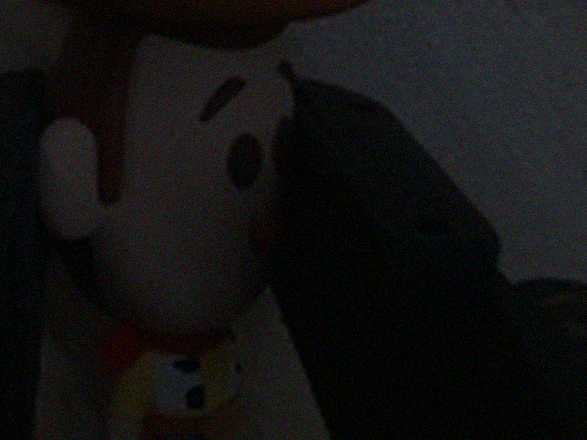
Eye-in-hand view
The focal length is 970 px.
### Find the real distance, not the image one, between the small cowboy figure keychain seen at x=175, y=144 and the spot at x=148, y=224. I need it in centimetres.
Roughly 0.7 centimeters in a straight line.

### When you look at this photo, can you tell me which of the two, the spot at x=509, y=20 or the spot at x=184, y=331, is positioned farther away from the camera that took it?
The spot at x=509, y=20 sits farther back.

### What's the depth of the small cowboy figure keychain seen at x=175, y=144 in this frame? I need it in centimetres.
About 8.3 centimeters.

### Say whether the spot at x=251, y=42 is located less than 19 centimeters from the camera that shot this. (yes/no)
Yes

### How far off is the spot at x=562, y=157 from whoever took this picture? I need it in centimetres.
Somewhere near 12.8 centimeters.

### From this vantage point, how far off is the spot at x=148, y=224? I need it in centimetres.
Looks like 8.4 centimeters.

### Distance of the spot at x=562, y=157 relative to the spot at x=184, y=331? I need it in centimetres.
About 6.0 centimeters, straight-line.

